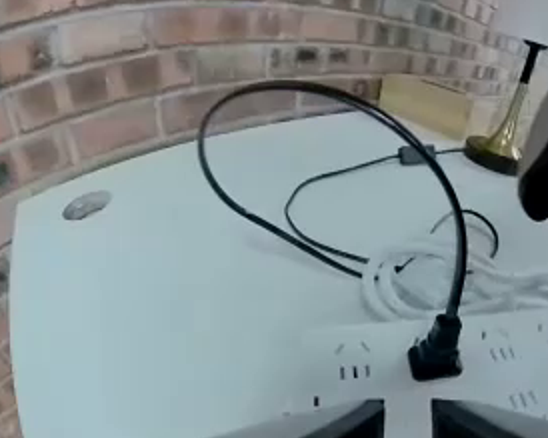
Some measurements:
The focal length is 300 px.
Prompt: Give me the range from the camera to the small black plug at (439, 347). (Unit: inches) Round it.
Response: 5

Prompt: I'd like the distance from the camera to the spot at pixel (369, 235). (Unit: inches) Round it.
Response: 11

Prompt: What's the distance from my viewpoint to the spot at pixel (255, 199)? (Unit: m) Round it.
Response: 0.34

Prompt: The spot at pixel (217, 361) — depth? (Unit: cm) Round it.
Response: 18

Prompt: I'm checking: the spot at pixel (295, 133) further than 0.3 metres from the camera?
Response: yes

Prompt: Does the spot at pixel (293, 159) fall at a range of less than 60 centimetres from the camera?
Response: yes

